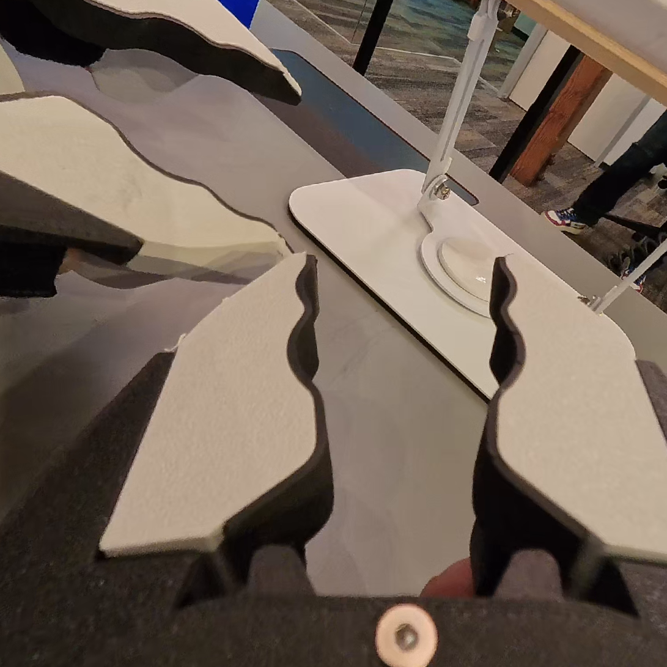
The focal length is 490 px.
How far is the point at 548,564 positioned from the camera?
0.058 meters

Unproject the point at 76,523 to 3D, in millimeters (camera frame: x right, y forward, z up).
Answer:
(-31, 70, -24)

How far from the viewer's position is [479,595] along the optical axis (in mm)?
173

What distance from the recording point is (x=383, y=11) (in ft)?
5.179

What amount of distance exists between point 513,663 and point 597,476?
0.030 metres

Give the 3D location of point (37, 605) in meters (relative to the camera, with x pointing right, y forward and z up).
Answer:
(-0.032, 0.063, -0.030)

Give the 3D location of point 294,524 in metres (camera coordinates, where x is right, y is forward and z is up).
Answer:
(-0.005, 0.075, -0.027)

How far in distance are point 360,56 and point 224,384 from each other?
1.898m

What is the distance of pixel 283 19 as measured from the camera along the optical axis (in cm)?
55.4

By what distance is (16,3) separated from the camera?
14.9 centimetres

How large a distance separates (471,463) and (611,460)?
155mm

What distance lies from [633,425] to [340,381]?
0.158 meters

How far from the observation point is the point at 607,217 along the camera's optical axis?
94.22 inches

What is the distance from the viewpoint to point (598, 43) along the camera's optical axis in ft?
0.603

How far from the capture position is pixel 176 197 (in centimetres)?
14.0

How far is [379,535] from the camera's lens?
183 mm
